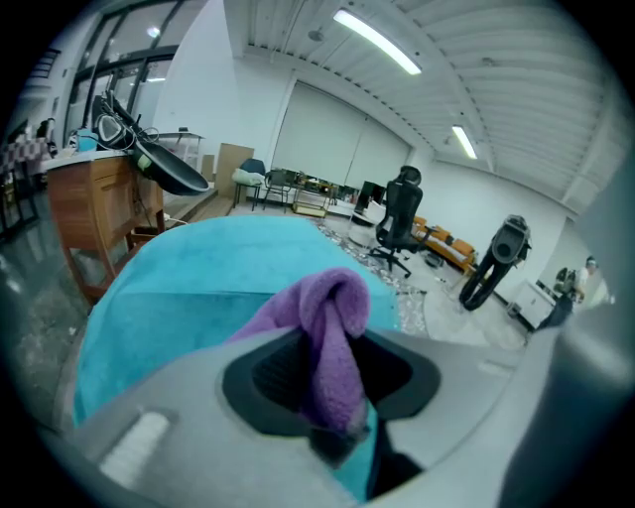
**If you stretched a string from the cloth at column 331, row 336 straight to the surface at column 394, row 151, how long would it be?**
~4767 mm

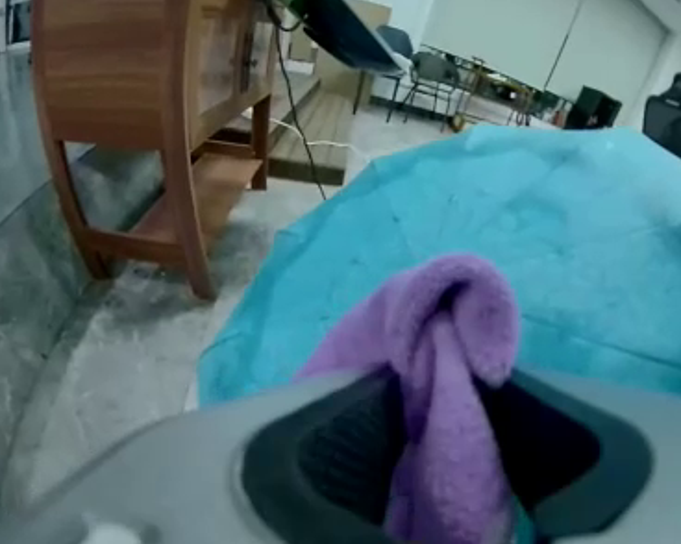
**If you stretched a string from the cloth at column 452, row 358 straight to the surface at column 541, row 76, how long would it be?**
~3934 mm

